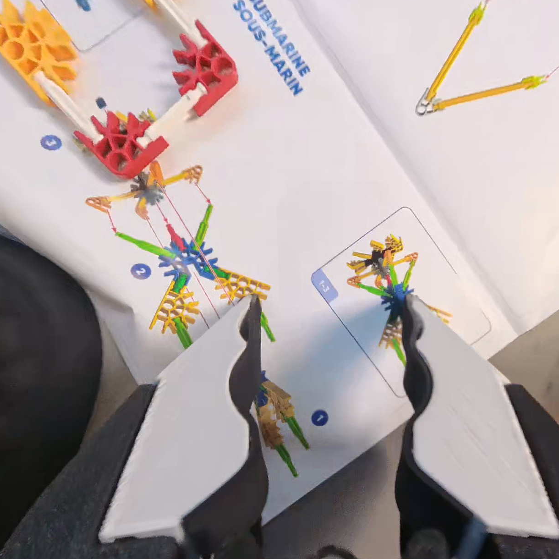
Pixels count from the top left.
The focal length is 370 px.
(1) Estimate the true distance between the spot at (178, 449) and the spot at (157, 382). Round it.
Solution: around 3 centimetres
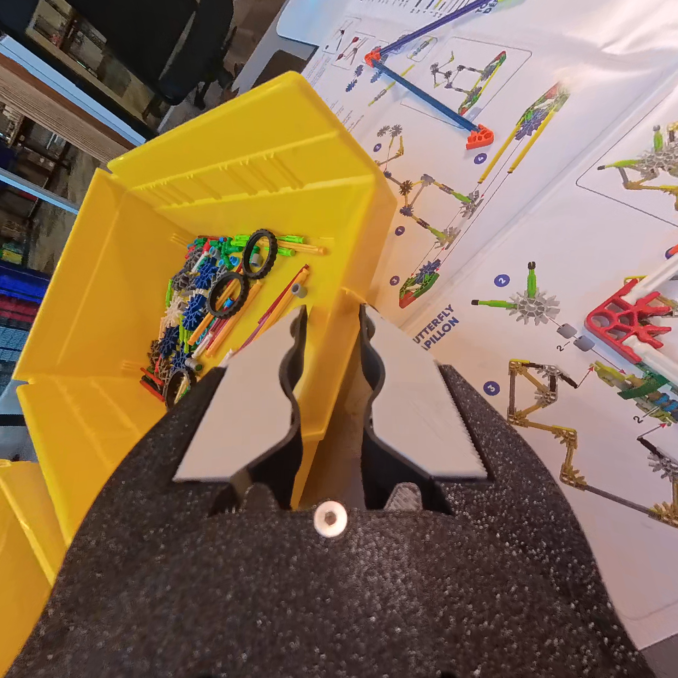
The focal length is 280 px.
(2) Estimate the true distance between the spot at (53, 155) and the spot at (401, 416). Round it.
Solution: around 754 centimetres
